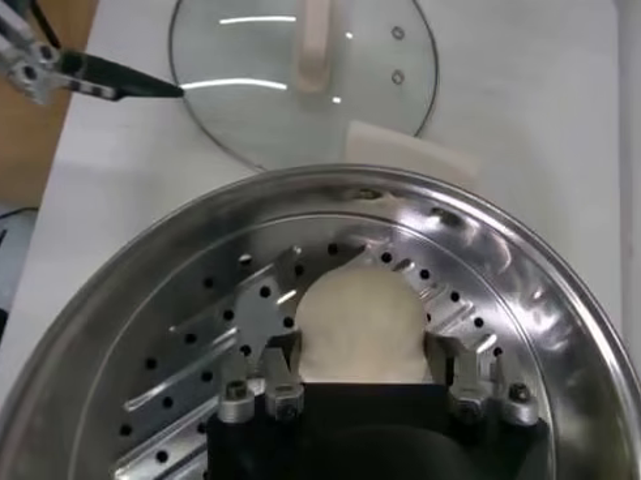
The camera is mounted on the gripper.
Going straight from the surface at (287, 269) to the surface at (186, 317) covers 6.8 cm.
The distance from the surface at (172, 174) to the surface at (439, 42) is 32.1 cm.
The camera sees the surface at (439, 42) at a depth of 47.1 cm.
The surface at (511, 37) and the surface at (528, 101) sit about 8.1 cm from each other.
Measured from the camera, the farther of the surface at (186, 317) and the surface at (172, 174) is the surface at (172, 174).
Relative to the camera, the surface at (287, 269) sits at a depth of 26.6 cm.
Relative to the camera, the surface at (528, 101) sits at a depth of 47.2 cm.
